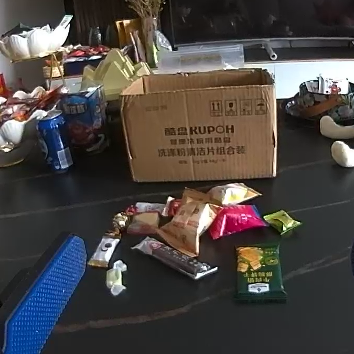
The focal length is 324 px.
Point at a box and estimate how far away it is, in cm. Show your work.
Location: (200, 127)
Opposite edges: (124, 130), (276, 122)
Size in pixels = sqrt((276 - 124)^2 + (130 - 122)^2) = 152 px
Physical size ≈ 22.9 cm
Distance from the camera = focal length * physical size / size in pixels = 324 * 22.9 / 152 = 48.8 cm
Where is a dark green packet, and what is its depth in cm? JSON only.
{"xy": [260, 273], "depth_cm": 31.9}
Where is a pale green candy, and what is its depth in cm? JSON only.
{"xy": [115, 276], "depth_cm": 32.7}
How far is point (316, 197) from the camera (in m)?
0.46
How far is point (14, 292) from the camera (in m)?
0.07
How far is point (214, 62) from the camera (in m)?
0.73
